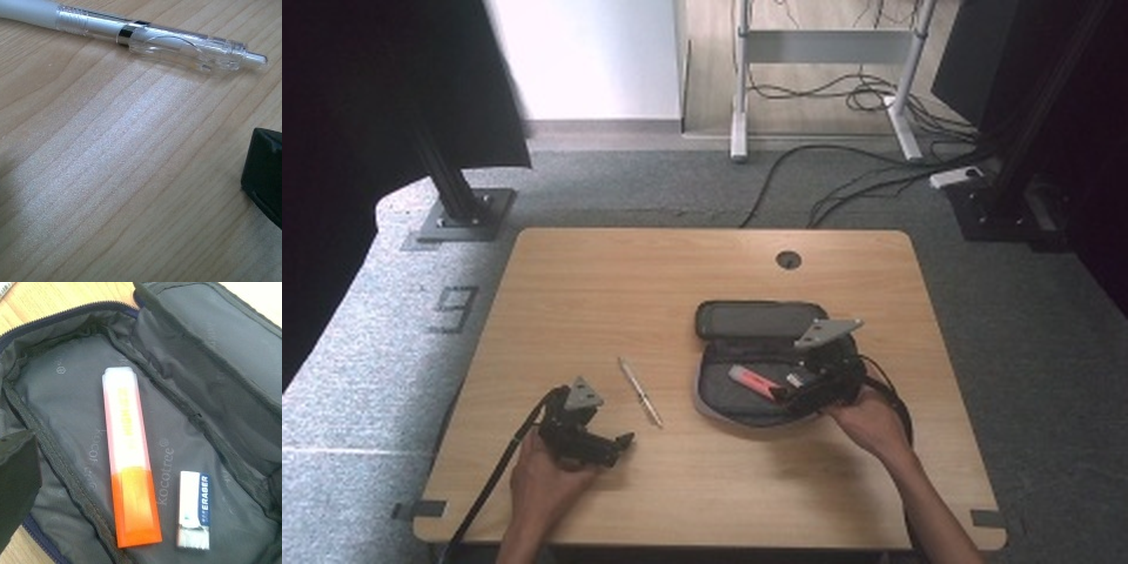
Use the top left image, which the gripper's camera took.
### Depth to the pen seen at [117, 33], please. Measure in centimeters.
Approximately 11.5 centimeters

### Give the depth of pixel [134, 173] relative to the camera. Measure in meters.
Approximately 0.098 meters

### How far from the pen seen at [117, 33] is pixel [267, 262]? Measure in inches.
Approximately 4.2 inches

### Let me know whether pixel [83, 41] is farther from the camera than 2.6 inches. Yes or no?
Yes

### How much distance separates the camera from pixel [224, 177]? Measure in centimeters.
Approximately 10.4 centimeters

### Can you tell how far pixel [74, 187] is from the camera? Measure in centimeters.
Approximately 9.3 centimeters

